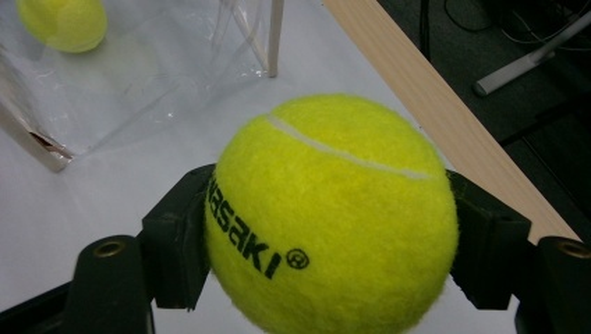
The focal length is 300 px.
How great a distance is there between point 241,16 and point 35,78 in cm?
21.8

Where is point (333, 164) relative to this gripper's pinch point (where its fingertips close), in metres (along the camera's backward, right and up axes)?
(0.049, -0.001, 0.007)

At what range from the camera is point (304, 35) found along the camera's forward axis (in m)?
0.362

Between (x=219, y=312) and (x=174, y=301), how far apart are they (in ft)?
0.646

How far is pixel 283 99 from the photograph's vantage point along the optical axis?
326mm

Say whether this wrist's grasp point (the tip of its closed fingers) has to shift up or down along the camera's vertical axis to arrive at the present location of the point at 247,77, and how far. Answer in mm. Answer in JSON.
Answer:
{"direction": "up", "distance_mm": 104}

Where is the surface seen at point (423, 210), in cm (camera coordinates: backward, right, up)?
(-6.2, 2.6, -0.9)

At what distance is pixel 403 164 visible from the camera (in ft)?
0.214

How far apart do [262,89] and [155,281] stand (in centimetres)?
27.8

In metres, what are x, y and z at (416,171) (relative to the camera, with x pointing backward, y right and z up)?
(-0.065, 0.026, -0.001)

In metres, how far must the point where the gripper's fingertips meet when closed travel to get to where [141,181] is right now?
0.216

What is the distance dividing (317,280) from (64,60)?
358mm

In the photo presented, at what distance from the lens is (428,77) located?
0.397m

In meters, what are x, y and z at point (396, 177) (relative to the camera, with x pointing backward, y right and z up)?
(-0.063, 0.021, -0.002)

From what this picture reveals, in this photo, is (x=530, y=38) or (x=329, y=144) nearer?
(x=329, y=144)

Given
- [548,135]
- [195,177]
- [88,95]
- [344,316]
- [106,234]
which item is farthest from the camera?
[548,135]

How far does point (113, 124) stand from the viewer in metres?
0.285

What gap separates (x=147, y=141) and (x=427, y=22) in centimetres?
139.5

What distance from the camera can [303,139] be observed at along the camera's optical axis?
0.222ft

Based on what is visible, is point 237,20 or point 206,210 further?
point 237,20

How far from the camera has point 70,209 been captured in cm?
25.3

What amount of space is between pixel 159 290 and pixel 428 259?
61 millimetres

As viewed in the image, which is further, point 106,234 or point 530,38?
point 530,38

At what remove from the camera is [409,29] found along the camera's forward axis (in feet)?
4.252

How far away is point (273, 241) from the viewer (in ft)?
0.202

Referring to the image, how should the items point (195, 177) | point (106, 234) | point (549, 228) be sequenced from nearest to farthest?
point (195, 177) → point (106, 234) → point (549, 228)

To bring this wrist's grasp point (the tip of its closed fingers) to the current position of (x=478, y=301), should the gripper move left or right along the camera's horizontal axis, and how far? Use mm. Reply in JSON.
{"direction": "right", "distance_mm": 37}
